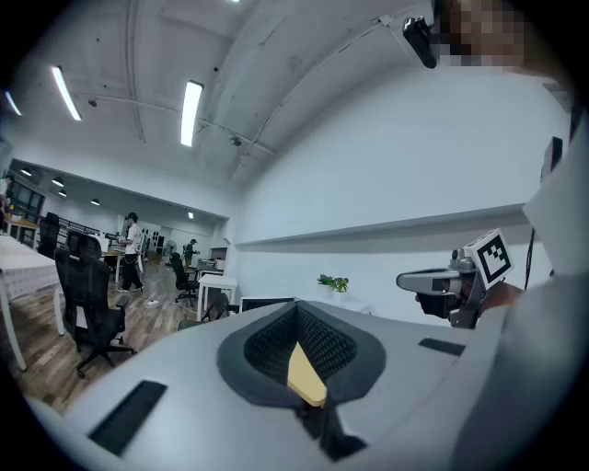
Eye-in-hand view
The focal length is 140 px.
Q1. Determine the distance from the point at (225, 281) to the point at (211, 242). [cm]
A1. 334 cm.

Q2. The point at (225, 281) and the point at (394, 149): which is further from the camera?
A2. The point at (225, 281).

Q3. How far into the scene is the point at (211, 242), counting from the camera, in cm?
A3. 476 cm.

Q4. Checking: how far is the point at (414, 289) from my camera right now, in cm?
A4. 18 cm.

Q5. Tell me how far it is between the point at (294, 124) and the point at (385, 164). [cm]
A5. 163 cm.

Q6. Measure how far the point at (421, 269) and the point at (414, 289) are from each other. [cm]
A6. 72 cm.

Q7. Report the depth value at the point at (294, 124). [cm]
A7. 173 cm.

Q8. Range to the point at (421, 269), in cm?
A8. 64 cm.

